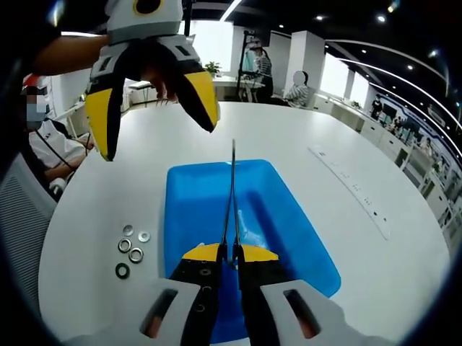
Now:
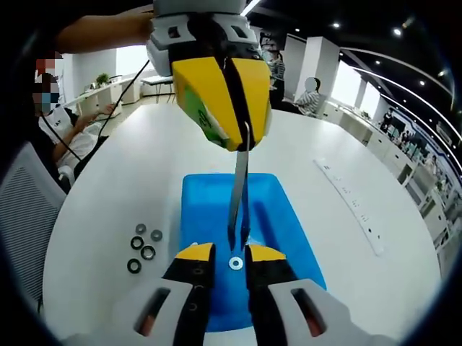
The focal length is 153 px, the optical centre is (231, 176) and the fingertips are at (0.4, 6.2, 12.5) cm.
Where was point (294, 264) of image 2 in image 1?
[299, 256]
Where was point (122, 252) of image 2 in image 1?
[110, 257]
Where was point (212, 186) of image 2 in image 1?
[200, 177]
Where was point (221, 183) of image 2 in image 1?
[209, 173]
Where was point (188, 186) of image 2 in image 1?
[174, 178]
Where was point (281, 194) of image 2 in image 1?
[277, 181]
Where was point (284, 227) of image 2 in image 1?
[283, 215]
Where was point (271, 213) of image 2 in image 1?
[267, 201]
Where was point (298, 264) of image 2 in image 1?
[304, 254]
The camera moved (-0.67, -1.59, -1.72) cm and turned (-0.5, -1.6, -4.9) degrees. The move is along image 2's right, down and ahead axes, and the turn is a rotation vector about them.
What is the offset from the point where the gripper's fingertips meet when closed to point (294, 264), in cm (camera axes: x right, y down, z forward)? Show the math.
Same point in image 1: (299, 256)
Lens distortion: too large to triangulate
Depth by eye ≈ 13.7 cm
Right of the camera ≈ 6.9 cm
Down from the camera ≈ 9.8 cm
From the fingertips = (right, down, depth) - fingertips = (6.9, 9.8, 13.7) - (0.4, 6.2, 12.5) = (6.5, 3.6, 1.2) cm
If I closed now, would that point be between the fingertips? no
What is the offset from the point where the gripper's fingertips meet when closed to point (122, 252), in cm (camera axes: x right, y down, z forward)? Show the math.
Same point in image 1: (110, 257)
Lens distortion: too large to triangulate
Depth by eye ≈ 13.5 cm
Right of the camera ≈ -13.4 cm
Down from the camera ≈ 9.5 cm
From the fingertips = (right, down, depth) - fingertips = (-13.4, 9.5, 13.5) - (0.4, 6.2, 12.5) = (-13.8, 3.3, 1.0) cm
If I closed now, would that point be between the fingertips? no
